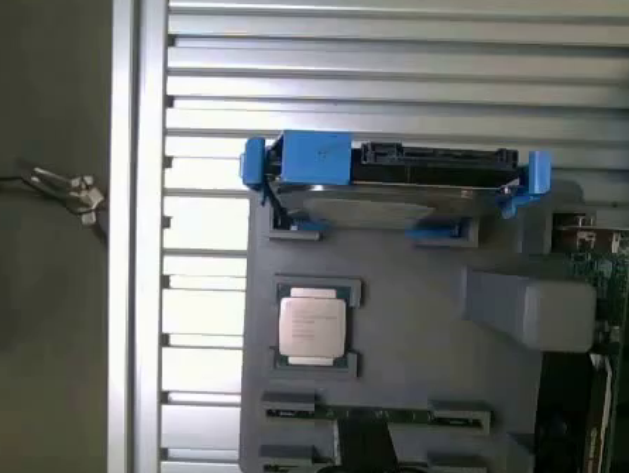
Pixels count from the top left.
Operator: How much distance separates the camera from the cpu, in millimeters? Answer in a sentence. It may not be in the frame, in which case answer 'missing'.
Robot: The depth is 349 millimetres.
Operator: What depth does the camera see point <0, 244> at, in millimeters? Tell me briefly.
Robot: Around 1201 millimetres.
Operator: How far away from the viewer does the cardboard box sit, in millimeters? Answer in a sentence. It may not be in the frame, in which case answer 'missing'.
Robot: missing
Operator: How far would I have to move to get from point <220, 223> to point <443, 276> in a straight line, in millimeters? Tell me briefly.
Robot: Somewhere around 151 millimetres.
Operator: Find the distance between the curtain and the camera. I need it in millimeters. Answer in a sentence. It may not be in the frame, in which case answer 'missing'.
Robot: missing
